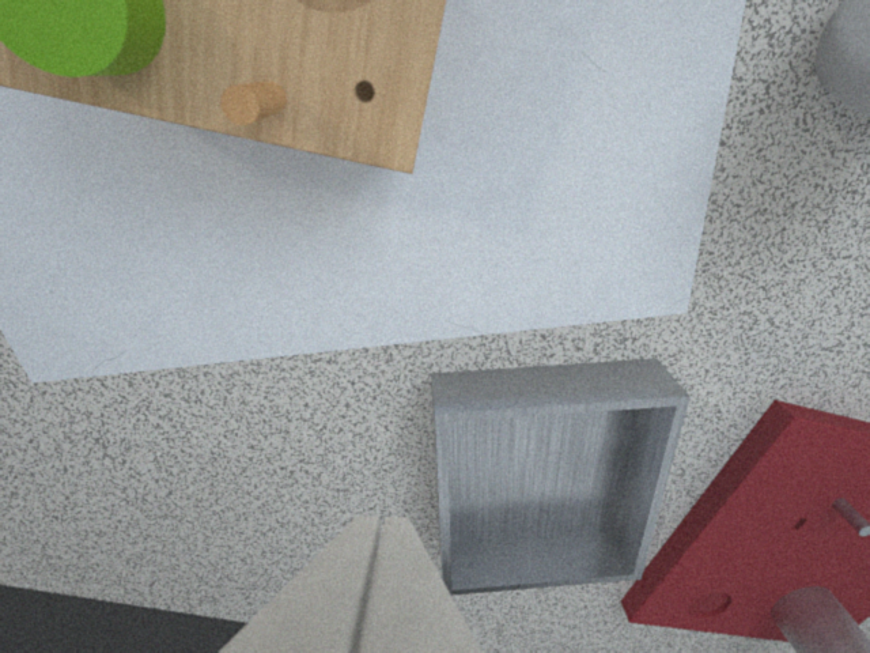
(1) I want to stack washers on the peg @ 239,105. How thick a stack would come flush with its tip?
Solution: 2.7cm.
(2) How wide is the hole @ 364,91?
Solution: 0.5cm.
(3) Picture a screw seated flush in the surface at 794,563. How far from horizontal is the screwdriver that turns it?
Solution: 90°.
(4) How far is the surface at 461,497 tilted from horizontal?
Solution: 0°.
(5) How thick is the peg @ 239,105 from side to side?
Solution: 0.7cm.
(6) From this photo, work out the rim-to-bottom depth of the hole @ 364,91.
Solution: 0.6cm.
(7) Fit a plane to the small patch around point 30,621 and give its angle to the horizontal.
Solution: 90°.
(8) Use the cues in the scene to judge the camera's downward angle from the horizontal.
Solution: 61°.
